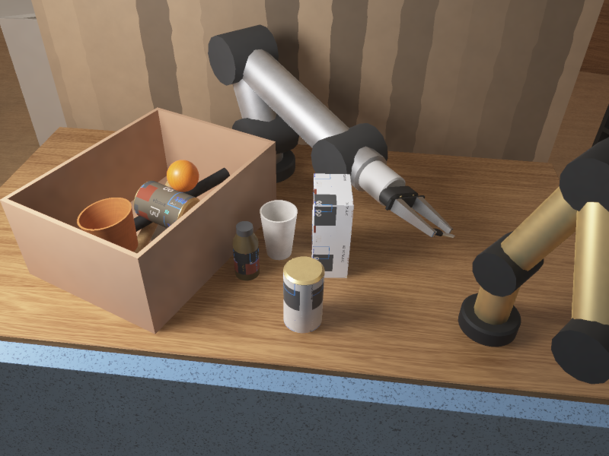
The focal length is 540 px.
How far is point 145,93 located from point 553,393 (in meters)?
1.170

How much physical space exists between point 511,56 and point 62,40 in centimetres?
109.6

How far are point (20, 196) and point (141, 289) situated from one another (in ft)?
0.961

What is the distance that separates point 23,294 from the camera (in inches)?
38.30

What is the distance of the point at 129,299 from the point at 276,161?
517 mm

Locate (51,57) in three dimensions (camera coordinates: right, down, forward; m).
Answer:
(-0.651, -0.439, 1.395)

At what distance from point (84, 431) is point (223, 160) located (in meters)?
0.756

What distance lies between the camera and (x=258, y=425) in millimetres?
450

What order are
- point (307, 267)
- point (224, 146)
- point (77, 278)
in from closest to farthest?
point (307, 267), point (77, 278), point (224, 146)

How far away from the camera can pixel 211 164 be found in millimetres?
1193

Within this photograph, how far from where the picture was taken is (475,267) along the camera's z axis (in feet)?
2.770

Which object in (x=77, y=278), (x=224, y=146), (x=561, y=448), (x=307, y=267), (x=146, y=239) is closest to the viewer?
(x=561, y=448)

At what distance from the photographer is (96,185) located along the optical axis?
42.73 inches

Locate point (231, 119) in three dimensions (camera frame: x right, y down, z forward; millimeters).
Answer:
(-196, -290, 1448)

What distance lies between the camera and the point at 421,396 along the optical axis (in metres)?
0.416

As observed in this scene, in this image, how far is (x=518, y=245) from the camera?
78.3 cm

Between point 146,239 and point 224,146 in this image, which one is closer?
point 146,239

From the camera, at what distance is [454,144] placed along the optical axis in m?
1.420

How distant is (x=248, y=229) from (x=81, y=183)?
14.09 inches

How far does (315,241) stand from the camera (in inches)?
37.99

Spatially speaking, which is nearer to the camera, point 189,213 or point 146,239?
point 189,213

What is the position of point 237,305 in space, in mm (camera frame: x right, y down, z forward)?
(-118, 138, 961)

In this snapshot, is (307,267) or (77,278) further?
(77,278)
